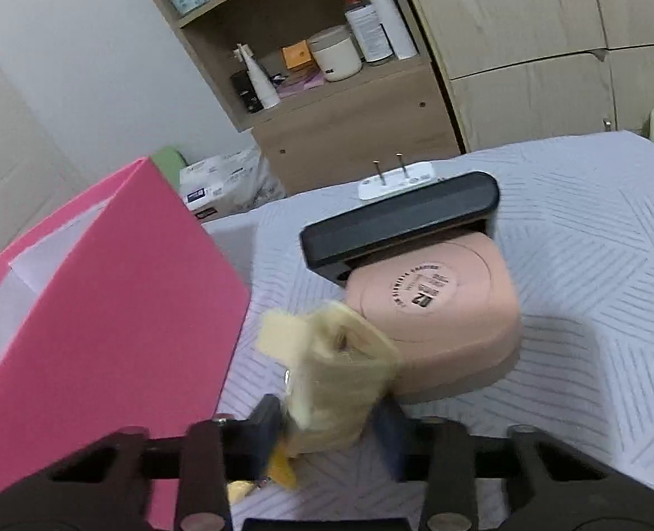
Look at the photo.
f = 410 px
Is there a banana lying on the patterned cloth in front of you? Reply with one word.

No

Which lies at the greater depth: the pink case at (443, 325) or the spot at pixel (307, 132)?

the spot at pixel (307, 132)

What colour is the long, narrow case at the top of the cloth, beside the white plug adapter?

The long, narrow case is black.

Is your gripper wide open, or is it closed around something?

It is closed around a pale yellow object.

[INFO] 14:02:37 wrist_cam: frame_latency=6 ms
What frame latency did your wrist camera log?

6 ms

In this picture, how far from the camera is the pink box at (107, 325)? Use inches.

5.8 in

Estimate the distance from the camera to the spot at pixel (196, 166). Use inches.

48.7 in

